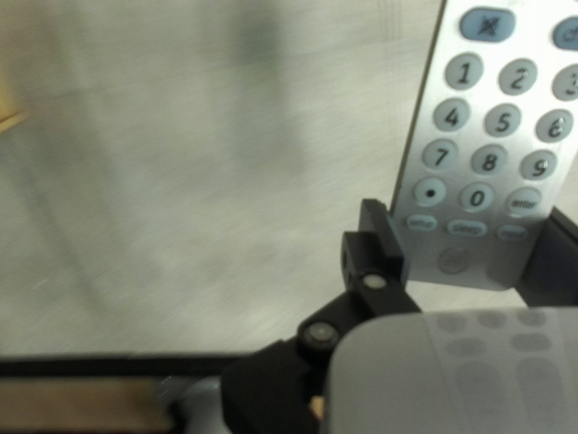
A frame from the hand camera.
does the spot at pixel <512, 375> sit further than 20 cm away from the lens
(yes/no)
No
Please determine how far apart the spot at pixel <285, 176> and the spot at pixel <528, 375> are.
27.3 cm
Need to know if the spot at pixel <124, 31> is further from the camera than the spot at pixel <510, 295>. (yes/no)
Yes
Can you tell how far the spot at pixel <465, 294> is from the camera?
38.8 cm
What's the distance between the spot at pixel <465, 294> and the spot at pixel <124, 31>?
34.3 cm
